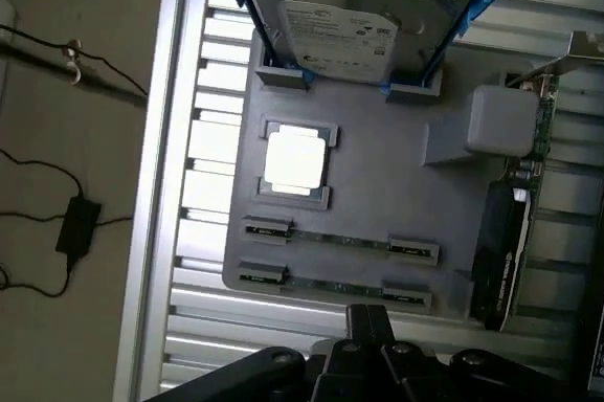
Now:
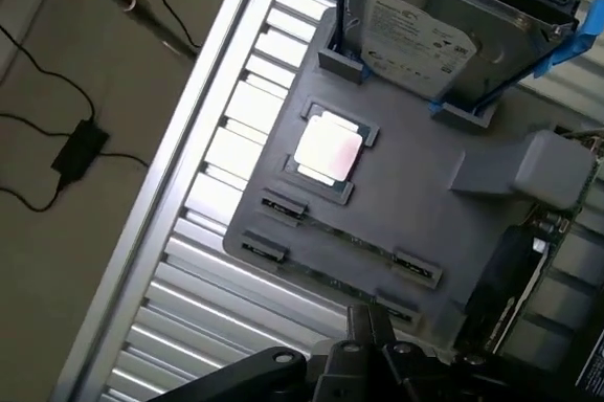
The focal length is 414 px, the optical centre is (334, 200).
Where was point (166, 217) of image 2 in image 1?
[163, 270]
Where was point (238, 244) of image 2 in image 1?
[236, 277]
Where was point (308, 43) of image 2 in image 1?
[247, 65]
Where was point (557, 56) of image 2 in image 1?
[473, 10]
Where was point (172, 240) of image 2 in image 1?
[174, 291]
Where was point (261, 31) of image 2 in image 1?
[199, 67]
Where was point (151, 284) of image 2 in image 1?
[167, 338]
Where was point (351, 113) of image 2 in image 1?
[307, 120]
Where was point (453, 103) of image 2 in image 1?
[400, 81]
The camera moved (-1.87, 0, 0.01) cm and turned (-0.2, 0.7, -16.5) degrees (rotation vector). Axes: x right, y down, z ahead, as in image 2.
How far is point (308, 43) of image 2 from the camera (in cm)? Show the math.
In image 1: (247, 65)
Lens distortion: small
Without the rotation = (247, 65) rotated by (0.2, -0.7, 16.5) degrees = (284, 43)
Disparity in x = 284 - 308 = -24 px
Pixels from centre = 284 - 334 = -50 px
Depth = (focal length * move right - pixels from centre * move ahead) / disparity = (414 * (-1.87) - (-50) * 0.01) / (-24) = (-774.18 - (-0.5)) / (-24) = -773.68 / (-24) = 32.2 cm
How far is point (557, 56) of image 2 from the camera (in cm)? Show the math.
In image 1: (473, 10)
Lens distortion: small
Without the rotation = (473, 10) rotated by (0.2, -0.7, 16.5) degrees = (516, 56)
Disparity in x = 516 - 557 = -41 px
Pixels from centre = 516 - 334 = 182 px
Depth = (focal length * move right - pixels from centre * move ahead) / disparity = (414 * (-1.87) - 182 * 0.01) / (-41) = (-774.18 - 1.82) / (-41) = -776 / (-41) = 18.9 cm
